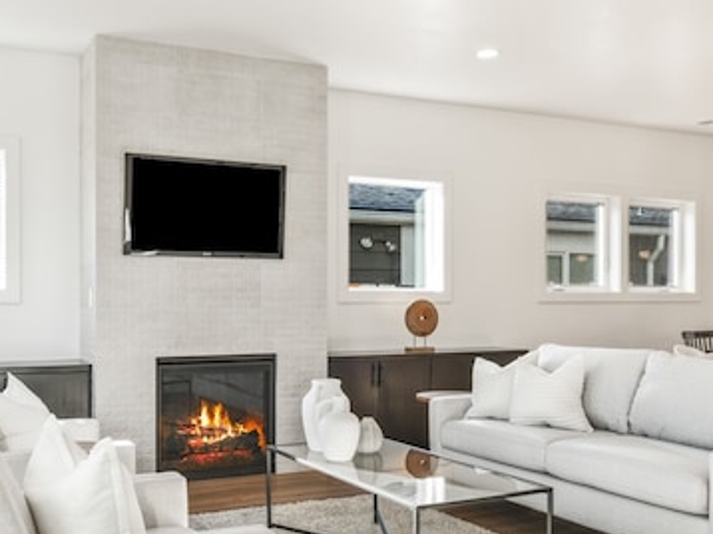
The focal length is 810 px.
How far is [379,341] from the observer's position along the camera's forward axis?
6.50 meters

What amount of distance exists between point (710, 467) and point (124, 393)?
10.9 feet

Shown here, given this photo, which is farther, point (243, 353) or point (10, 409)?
point (243, 353)

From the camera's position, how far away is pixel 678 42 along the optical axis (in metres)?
5.49

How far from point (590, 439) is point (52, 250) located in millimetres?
3512

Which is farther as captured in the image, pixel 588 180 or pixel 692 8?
pixel 588 180

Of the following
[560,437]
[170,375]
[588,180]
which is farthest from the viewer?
[588,180]

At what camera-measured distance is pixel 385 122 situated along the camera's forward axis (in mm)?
6655

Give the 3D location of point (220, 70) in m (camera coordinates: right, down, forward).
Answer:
(-0.90, -1.29, 5.38)

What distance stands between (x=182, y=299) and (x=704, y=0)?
3480mm

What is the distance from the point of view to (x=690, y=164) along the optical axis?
828 centimetres

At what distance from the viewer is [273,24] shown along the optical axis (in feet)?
16.1

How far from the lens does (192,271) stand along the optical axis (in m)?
5.27

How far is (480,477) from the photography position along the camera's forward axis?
332 centimetres

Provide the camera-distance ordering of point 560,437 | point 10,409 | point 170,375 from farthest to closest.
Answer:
point 170,375
point 560,437
point 10,409

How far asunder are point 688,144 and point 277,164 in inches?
182

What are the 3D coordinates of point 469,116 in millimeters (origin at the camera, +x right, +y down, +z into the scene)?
(932, -1257, 7077)

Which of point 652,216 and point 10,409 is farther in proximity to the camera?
point 652,216

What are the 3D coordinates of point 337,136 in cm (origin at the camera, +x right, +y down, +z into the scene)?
(-16, -101, 642)

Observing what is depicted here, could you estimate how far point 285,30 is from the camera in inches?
198

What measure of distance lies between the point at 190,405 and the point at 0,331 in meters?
1.32

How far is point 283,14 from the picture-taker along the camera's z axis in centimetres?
475

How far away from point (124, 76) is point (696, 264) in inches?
230
